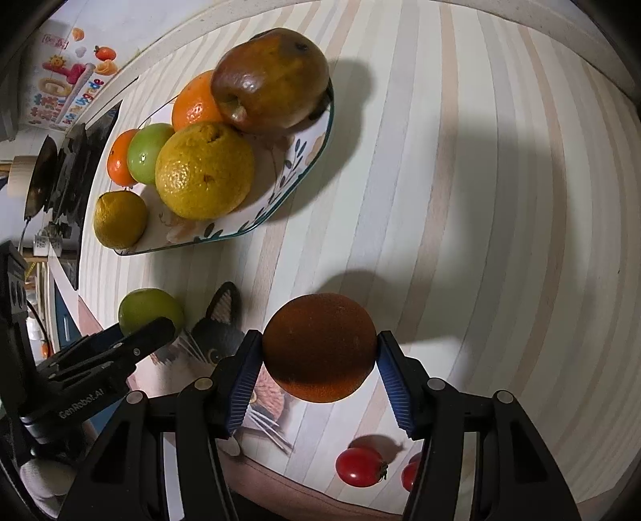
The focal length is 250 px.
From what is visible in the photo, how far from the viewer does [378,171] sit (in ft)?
0.440

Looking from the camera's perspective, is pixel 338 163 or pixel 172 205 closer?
pixel 172 205

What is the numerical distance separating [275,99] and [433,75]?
0.119m

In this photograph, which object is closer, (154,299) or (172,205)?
(172,205)

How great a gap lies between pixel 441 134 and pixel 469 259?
0.077 metres

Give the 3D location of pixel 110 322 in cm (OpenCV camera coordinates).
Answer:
(-28.9, 7.0, 24.8)

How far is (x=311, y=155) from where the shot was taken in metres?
0.120

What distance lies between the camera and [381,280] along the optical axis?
13.4cm

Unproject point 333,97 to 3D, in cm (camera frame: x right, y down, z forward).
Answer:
(0.8, -9.6, 11.2)

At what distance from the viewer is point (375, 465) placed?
113 mm

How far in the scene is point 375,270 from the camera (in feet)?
0.443

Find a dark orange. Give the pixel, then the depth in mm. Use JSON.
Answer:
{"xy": [320, 346], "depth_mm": 92}

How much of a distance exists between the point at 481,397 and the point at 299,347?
0.071 m

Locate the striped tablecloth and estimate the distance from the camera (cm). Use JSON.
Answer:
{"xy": [481, 200], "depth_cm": 11.4}

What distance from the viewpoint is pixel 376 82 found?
133 millimetres

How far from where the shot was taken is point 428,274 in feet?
0.410

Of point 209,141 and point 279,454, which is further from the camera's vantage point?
point 279,454

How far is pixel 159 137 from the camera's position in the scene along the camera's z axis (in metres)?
0.137

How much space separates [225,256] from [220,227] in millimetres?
32
